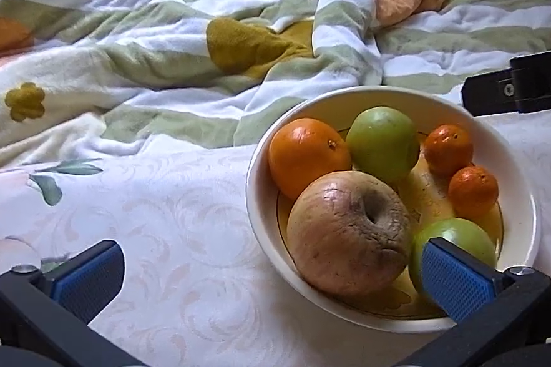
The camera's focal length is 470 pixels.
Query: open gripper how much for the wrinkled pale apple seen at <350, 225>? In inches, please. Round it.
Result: 3
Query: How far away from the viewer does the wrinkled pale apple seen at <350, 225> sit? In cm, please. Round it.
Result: 23
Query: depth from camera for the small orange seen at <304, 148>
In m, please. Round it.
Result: 0.29
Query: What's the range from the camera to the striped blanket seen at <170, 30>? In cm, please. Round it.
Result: 72
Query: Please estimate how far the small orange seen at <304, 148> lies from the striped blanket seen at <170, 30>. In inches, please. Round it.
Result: 20
